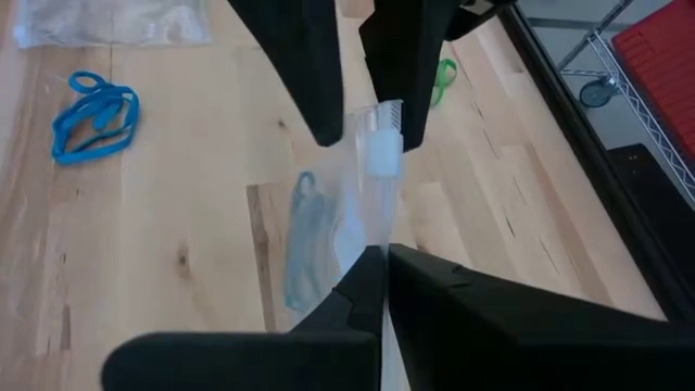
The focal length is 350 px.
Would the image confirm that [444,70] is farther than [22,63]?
Yes

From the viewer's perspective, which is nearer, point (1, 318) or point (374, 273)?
point (374, 273)

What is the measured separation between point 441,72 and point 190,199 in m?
0.29

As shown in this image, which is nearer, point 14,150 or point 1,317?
point 1,317

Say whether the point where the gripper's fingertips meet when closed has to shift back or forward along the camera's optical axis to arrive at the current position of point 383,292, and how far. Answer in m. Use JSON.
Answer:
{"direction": "back", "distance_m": 0.030}

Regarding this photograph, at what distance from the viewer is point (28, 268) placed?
8.89 inches

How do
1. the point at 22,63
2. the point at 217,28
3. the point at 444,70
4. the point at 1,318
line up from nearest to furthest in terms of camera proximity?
the point at 1,318 → the point at 22,63 → the point at 217,28 → the point at 444,70

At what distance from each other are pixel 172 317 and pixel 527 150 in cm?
37.0

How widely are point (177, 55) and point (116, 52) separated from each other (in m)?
0.05

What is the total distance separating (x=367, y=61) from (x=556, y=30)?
2.21 meters

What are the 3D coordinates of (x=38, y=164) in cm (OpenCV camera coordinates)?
(-22.7, -2.4, 25.5)

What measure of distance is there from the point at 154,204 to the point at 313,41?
0.696 feet

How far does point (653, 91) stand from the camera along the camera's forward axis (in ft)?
3.47

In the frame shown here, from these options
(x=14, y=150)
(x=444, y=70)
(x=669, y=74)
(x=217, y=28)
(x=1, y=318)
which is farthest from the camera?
(x=669, y=74)

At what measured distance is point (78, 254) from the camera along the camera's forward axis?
236mm

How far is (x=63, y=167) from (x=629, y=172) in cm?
81.1

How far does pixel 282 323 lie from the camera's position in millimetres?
248

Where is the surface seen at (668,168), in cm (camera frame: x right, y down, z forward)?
(92.4, -8.3, 100.6)

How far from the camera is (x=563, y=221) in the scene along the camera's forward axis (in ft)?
1.15

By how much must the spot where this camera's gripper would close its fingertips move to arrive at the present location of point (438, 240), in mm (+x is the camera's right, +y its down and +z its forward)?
(67, 19, 197)

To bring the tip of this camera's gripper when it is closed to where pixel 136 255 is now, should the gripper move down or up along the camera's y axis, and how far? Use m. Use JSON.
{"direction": "down", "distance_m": 0.022}

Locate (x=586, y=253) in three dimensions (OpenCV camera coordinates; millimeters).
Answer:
(232, 54, 339)

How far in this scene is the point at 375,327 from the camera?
6.0 cm

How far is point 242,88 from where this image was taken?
32.8 cm

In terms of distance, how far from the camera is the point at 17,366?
20.4 centimetres

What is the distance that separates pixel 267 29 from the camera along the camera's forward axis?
123 millimetres

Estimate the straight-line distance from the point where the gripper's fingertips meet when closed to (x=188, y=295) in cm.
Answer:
18.6
